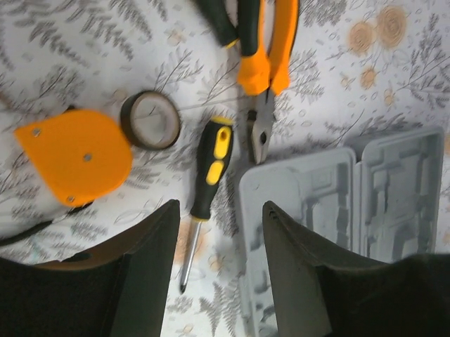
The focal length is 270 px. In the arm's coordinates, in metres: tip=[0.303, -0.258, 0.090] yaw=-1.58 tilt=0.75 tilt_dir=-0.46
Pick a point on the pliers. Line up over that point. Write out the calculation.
Pliers: at (263, 75)
Going straight down, the gripper lands at: (183, 175)
Error right in the image ≈ 0.053 m
Error up in the image ≈ 0.076 m
Image right, in the arm's axes = (cos(yaw), sin(yaw)) = (cos(-1.58), sin(-1.58)) = (-0.009, -1.000)
Image up, in the arm's axes = (-sin(yaw), cos(yaw)) = (1.000, -0.009)
Move = error right · image right + error up · image up = 0.053 · (-0.009, -1.000) + 0.076 · (1.000, -0.009) = (0.076, -0.054) m
Target = tip + move = (0.303, -0.258) + (0.076, -0.054) = (0.379, -0.312) m
Distance to move = √(0.076² + (-0.054)²) = 0.093 m
Lined up before moving (within 0.02 m)? 0.093 ≥ 0.02, so no
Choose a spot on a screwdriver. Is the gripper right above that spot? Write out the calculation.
Screwdriver: at (214, 149)
Going straight down, the gripper lands at: (183, 175)
Error right in the image ≈ 0.018 m
Error up in the image ≈ 0.023 m
Image right, in the arm's axes = (cos(yaw), sin(yaw)) = (cos(-1.58), sin(-1.58)) = (-0.009, -1.000)
Image up, in the arm's axes = (-sin(yaw), cos(yaw)) = (1.000, -0.009)
Move = error right · image right + error up · image up = 0.018 · (-0.009, -1.000) + 0.023 · (1.000, -0.009) = (0.023, -0.018) m
Target = tip + move = (0.303, -0.258) + (0.023, -0.018) = (0.326, -0.276) m
Distance to move = √(0.023² + (-0.018)²) = 0.029 m
Lined up (within 0.02 m)? 0.029 ≥ 0.02, so no
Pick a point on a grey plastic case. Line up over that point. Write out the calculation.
Grey plastic case: at (366, 193)
Going straight down, the gripper lands at: (183, 175)
Error right in the image ≈ 0.192 m
Error up in the image ≈ -0.032 m
Image right, in the arm's axes = (cos(yaw), sin(yaw)) = (cos(-1.58), sin(-1.58)) = (-0.009, -1.000)
Image up, in the arm's axes = (-sin(yaw), cos(yaw)) = (1.000, -0.009)
Move = error right · image right + error up · image up = 0.192 · (-0.009, -1.000) + (-0.032) · (1.000, -0.009) = (-0.034, -0.192) m
Target = tip + move = (0.303, -0.258) + (-0.034, -0.192) = (0.269, -0.450) m
Distance to move = √((-0.034)² + (-0.192)²) = 0.195 m
Lined up before moving (within 0.02 m)? 0.195 ≥ 0.02, so no
